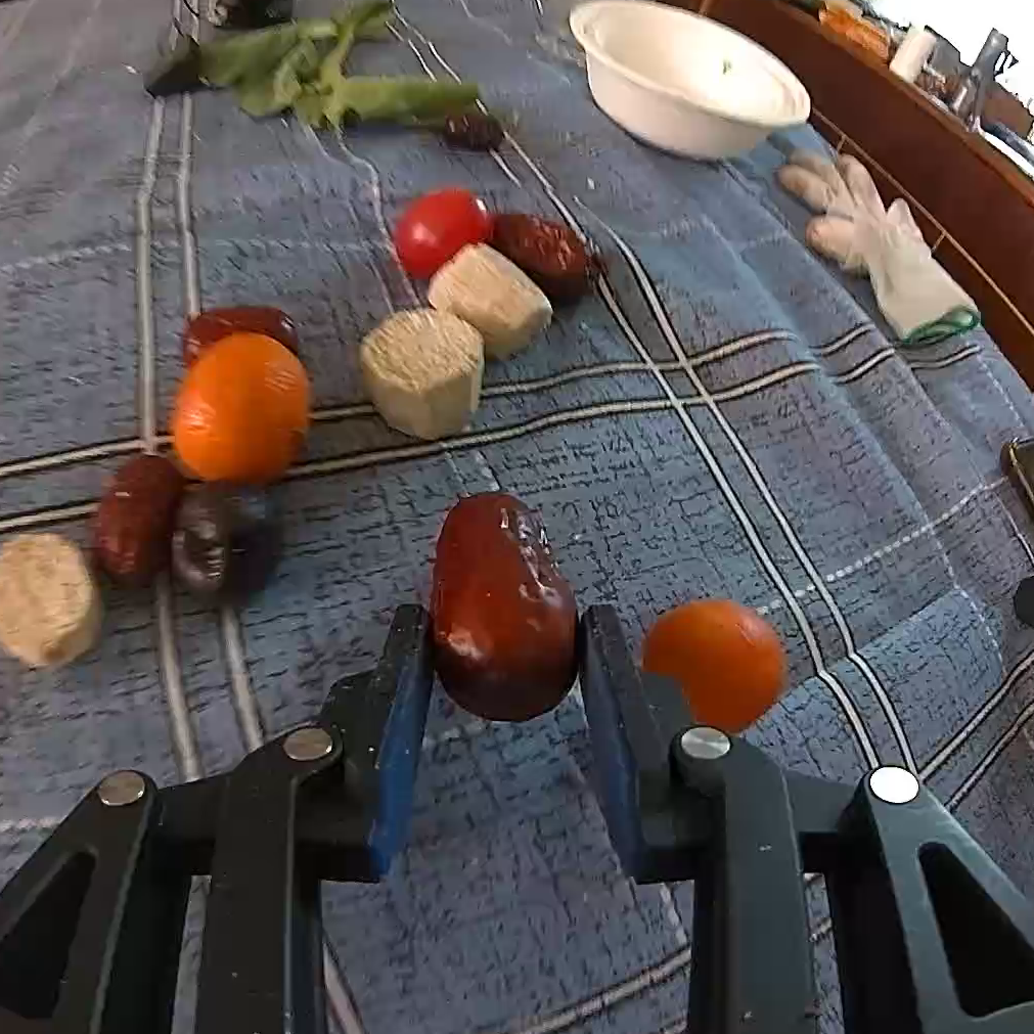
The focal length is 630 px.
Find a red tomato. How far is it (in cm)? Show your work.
Pixel: (445, 222)
Opposite edges: (398, 254), (480, 201)
Size in the image = √((480 - 398)² + (254 - 201)²) = 98 px
Actual size ≈ 3.1 cm
Distance from the camera = focal length · actual size / size in the image = 630 · 3.1 / 98 = 19.9 cm
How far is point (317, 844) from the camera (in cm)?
6.3
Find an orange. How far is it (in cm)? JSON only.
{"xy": [240, 420], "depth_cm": 12.2}
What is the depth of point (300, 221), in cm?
19.9
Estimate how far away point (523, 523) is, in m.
0.128
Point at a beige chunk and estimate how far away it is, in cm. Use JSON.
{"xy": [36, 591], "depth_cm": 9.8}
